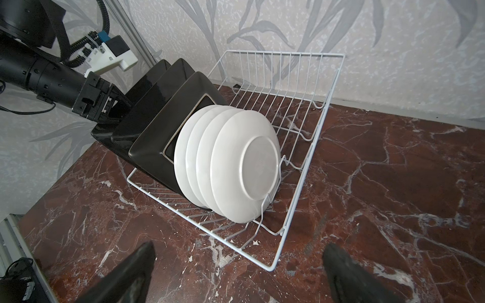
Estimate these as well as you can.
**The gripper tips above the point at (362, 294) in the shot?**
Yes.

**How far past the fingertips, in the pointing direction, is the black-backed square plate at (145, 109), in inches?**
It's 10.0 in.

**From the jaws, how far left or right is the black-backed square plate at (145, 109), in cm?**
Around 16.4 cm left.

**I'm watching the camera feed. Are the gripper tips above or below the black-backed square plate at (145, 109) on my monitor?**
In the photo, the gripper tips are below the black-backed square plate at (145, 109).

